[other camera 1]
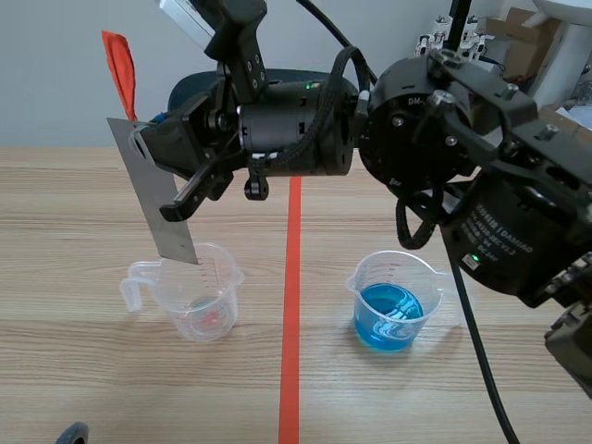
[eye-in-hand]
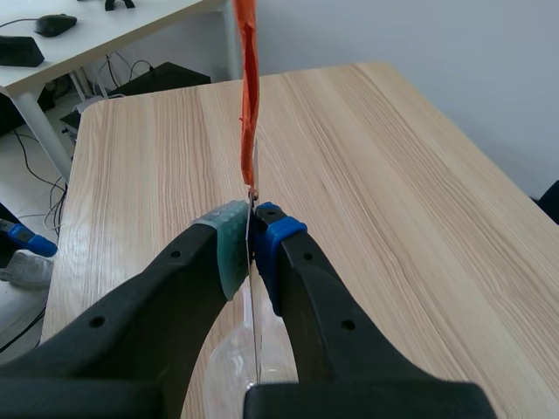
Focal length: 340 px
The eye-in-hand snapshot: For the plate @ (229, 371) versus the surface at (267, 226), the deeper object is the plate @ (229, 371).
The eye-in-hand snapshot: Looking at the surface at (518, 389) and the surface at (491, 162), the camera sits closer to the surface at (518, 389).
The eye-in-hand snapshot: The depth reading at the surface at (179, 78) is 1.12 m.
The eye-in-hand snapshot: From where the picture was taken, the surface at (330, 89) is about 0.64 m away.
